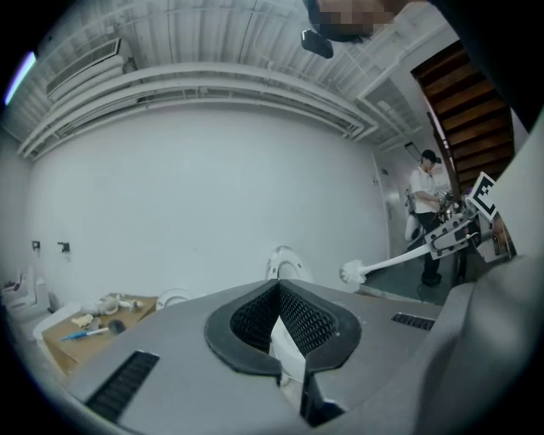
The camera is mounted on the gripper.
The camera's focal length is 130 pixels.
Input: farther from camera: the surface at 382,175 or the surface at 326,187?
A. the surface at 326,187 B. the surface at 382,175
Output: B
Input: Is the surface at 386,211 set back farther from the camera than the surface at 385,282?
A. No B. Yes
Output: B
Input: Judging from the image, how far is the surface at 385,282 from the surface at 386,211?
A. 0.2 metres B. 0.7 metres C. 1.2 metres D. 0.4 metres
Output: C
Input: Depth check: is the surface at 291,227 in front of the surface at 226,234 from the camera's point of view?
A. No B. Yes
Output: A
